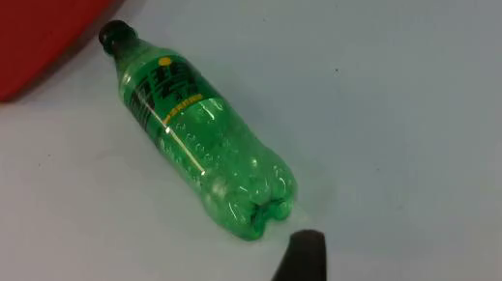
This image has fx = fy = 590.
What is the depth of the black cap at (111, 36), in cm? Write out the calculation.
True size: about 2.9 cm
Endpoints: (101, 44), (128, 25)
Apparent size = sqrt((128 - 101)^2 + (44 - 25)^2) = 33 px
Distance = focal length * true size / apparent size = 590 * 2.9 / 33 = 51.8 cm
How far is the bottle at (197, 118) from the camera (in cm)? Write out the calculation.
True size: about 6.2 cm
Endpoints: (161, 153), (221, 96)
Apparent size = sqrt((221 - 161)^2 + (153 - 96)^2) = 83 px
Distance = focal length * true size / apparent size = 590 * 6.2 / 83 = 44.1 cm
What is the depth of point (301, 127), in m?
0.491
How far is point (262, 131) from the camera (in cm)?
49.0
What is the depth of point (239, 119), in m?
0.454
